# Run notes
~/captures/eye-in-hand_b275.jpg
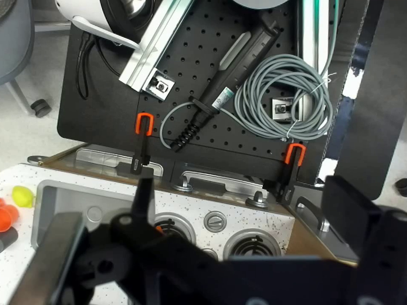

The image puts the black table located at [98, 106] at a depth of 0.531 m.
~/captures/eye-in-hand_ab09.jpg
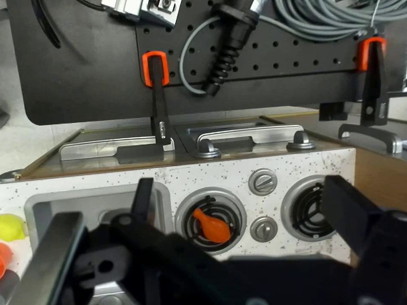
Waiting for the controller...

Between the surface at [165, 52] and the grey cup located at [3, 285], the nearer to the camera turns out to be the surface at [165, 52].
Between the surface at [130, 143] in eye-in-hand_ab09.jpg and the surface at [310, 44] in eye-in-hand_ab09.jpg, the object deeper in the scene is the surface at [130, 143] in eye-in-hand_ab09.jpg.
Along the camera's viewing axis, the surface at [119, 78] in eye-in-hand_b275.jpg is 0.503 m out.
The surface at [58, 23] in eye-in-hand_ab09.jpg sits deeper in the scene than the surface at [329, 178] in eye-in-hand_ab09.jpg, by 0.170 m.
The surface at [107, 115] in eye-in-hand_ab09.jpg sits 0.360 m from the camera.
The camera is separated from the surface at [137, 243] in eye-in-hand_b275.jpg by 0.095 m.
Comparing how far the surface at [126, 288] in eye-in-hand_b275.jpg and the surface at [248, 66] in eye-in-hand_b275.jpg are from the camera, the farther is the surface at [248, 66] in eye-in-hand_b275.jpg.
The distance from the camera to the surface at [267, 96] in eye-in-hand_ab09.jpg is 0.386 m.
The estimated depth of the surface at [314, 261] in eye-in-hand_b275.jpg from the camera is 0.096 m.
